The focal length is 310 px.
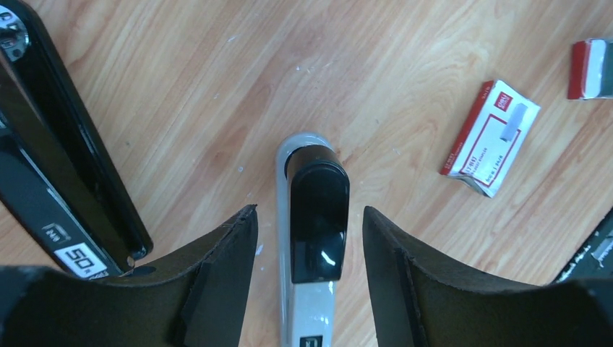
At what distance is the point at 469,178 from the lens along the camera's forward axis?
0.205 m

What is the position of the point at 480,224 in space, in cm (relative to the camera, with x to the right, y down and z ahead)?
(12.2, 3.5, 22.6)

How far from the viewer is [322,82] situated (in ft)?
0.618

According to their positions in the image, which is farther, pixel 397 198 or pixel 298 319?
pixel 397 198

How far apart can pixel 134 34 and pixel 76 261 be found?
12.0cm

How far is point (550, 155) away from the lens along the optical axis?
0.736ft

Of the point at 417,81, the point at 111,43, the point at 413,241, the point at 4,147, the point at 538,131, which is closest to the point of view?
the point at 413,241

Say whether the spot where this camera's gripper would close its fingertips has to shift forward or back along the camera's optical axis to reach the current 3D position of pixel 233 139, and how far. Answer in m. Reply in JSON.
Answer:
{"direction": "forward", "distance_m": 0.037}

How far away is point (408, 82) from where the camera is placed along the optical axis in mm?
197

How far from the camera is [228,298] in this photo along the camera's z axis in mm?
95

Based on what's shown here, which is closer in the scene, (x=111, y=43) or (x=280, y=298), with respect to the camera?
(x=111, y=43)

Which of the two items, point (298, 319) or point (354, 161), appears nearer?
point (298, 319)

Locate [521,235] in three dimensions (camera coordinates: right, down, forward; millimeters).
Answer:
(158, 45, 234)

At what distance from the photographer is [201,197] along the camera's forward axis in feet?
0.623

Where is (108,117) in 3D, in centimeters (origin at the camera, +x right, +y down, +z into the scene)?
(-11.4, -3.3, 17.3)

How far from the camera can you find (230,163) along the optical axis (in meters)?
0.189

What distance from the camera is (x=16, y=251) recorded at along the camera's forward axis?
17.8cm

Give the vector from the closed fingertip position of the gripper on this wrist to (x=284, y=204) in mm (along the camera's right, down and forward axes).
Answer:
(-16, 0, 44)

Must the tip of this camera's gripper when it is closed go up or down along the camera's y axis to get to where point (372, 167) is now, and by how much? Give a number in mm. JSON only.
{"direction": "up", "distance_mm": 23}

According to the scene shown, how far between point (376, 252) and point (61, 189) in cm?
13.9

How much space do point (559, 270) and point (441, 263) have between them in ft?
0.773

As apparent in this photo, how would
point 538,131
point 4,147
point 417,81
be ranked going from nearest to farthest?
point 4,147 → point 417,81 → point 538,131

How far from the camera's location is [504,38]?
202mm

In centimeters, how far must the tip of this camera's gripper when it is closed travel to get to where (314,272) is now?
3.0

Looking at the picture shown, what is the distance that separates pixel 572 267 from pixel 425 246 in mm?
233

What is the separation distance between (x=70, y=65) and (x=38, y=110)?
29 mm
